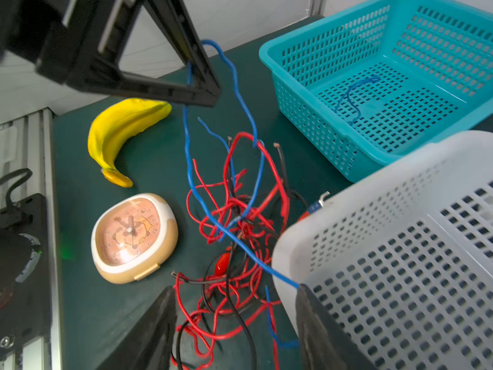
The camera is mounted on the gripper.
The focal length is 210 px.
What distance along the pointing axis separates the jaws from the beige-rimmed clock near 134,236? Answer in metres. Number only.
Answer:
0.145
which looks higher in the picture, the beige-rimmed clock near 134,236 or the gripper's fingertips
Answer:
the beige-rimmed clock near 134,236
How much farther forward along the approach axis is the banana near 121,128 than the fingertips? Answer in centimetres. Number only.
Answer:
29.7
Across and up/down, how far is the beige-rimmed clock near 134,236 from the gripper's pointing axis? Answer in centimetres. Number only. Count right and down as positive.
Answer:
[-12.6, 9.4]
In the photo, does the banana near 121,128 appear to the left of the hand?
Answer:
yes
